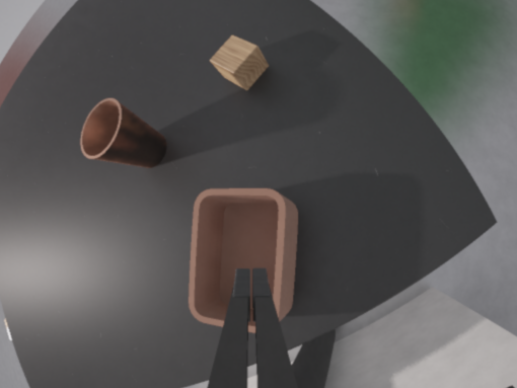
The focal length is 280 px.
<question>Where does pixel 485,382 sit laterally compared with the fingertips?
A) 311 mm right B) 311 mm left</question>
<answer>A</answer>
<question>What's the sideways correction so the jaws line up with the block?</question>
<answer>12 mm left</answer>
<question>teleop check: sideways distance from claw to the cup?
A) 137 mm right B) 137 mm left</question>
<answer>B</answer>
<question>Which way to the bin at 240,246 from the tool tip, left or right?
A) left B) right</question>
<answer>A</answer>
